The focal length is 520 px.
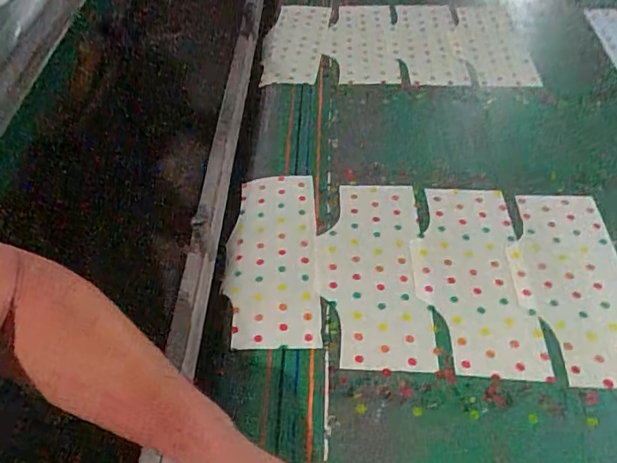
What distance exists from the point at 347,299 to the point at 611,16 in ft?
3.090

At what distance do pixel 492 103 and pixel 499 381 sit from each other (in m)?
0.577

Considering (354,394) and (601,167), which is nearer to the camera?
(354,394)

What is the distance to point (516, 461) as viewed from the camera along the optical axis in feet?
1.618

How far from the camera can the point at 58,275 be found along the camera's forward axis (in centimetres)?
42.5

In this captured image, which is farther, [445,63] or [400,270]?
[445,63]

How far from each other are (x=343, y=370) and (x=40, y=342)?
308mm

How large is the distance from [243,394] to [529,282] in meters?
0.369

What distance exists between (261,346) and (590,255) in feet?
1.414

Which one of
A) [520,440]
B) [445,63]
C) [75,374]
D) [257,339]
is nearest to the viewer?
[75,374]

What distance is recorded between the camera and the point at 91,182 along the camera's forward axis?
0.680 m

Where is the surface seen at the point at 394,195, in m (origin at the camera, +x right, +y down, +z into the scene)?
(0.123, -0.050, 0.760)

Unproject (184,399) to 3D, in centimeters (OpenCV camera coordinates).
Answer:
(-9.5, 12.9, 38.3)

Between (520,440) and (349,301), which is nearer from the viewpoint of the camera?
(520,440)

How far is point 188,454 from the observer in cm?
36.2

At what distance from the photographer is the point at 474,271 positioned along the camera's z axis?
657 mm

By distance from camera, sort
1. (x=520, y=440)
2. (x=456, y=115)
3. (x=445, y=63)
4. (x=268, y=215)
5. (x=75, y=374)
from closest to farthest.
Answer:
(x=75, y=374)
(x=520, y=440)
(x=268, y=215)
(x=456, y=115)
(x=445, y=63)

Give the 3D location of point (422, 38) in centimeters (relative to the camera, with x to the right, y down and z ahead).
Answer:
(23.4, -39.9, 112.7)

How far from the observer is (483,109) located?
96.5 cm

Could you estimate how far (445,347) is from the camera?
57.6 centimetres

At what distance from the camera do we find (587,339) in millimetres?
595

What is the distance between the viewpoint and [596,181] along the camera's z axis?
3.412 ft

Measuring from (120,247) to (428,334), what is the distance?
1.340ft
